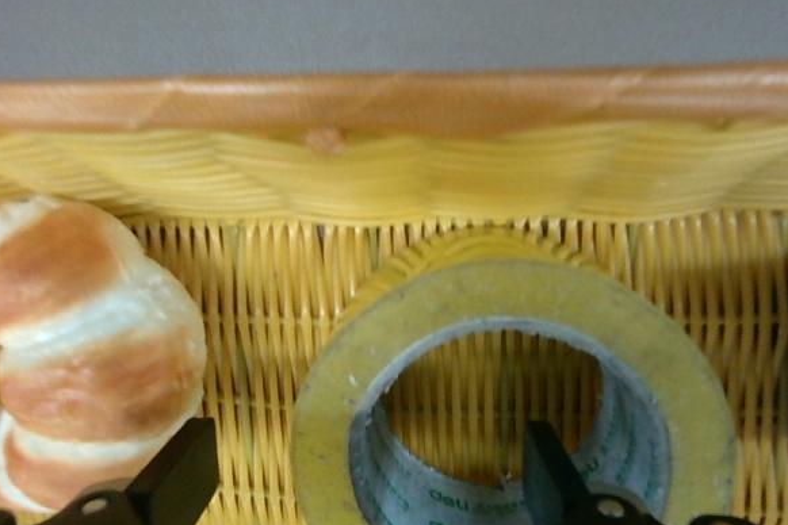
If the camera photo were rotated 360 degrees, which side of the croissant seen at <80, 330> would the tape seen at <507, 295> appear on: right or left?

right

To set a block down between the croissant seen at <80, 330> and the tape seen at <507, 295> in the image, which side of the tape seen at <507, 295> should it go on, left or right?

left

